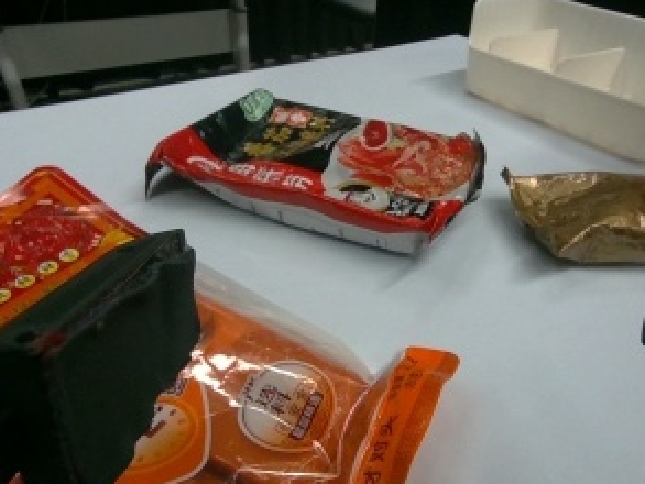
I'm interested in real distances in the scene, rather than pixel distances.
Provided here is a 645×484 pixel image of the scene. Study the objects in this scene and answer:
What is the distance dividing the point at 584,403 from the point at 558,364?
0.072ft

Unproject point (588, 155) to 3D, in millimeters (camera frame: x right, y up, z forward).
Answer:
(235, 77, 397)

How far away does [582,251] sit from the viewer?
263 mm

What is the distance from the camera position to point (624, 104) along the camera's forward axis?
0.368m

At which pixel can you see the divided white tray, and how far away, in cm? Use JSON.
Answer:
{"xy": [613, 64], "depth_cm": 46.8}

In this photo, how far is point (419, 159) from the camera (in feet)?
1.043

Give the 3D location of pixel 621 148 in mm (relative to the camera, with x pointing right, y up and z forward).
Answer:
(260, 81, 388)

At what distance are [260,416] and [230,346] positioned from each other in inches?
1.59

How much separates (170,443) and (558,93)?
41.7 centimetres

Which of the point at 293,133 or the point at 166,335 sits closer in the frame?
the point at 166,335

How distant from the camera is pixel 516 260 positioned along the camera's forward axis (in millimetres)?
277

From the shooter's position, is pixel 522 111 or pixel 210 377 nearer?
pixel 210 377

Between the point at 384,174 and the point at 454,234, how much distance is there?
0.194 feet

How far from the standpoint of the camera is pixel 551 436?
185 millimetres

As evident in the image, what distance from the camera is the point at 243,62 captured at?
1895 mm

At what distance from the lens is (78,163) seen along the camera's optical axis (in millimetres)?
352

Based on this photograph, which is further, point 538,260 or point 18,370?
point 538,260

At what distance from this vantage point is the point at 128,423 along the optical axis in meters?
0.070
